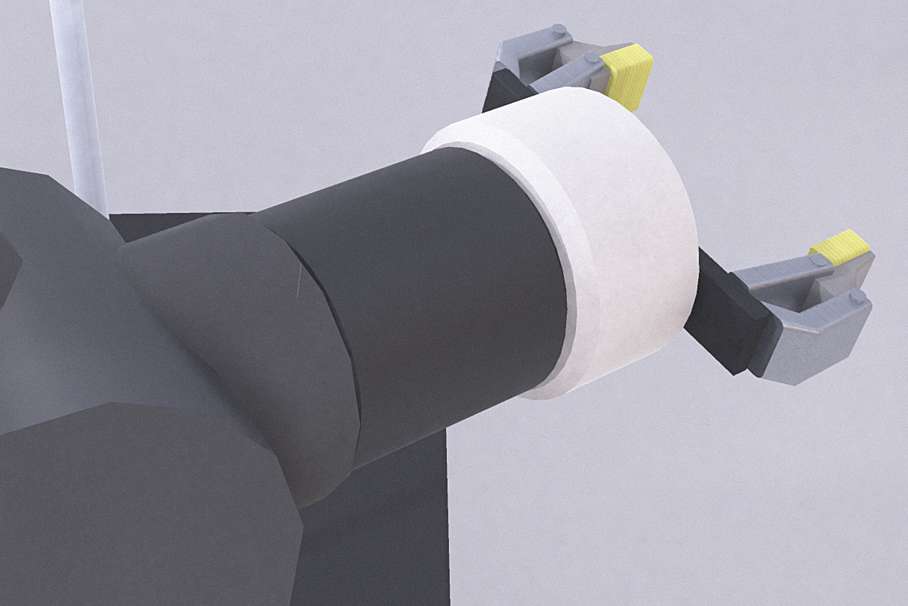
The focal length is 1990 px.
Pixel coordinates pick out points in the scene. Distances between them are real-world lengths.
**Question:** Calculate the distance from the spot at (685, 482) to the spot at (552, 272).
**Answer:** 135.8 cm.

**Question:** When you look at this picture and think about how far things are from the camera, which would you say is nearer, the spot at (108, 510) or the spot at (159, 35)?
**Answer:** The spot at (108, 510).

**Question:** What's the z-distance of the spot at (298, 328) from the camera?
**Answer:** 45.1 cm.

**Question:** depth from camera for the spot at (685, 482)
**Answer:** 183.0 cm.

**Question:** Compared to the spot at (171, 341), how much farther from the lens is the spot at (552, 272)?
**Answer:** 7.0 cm.

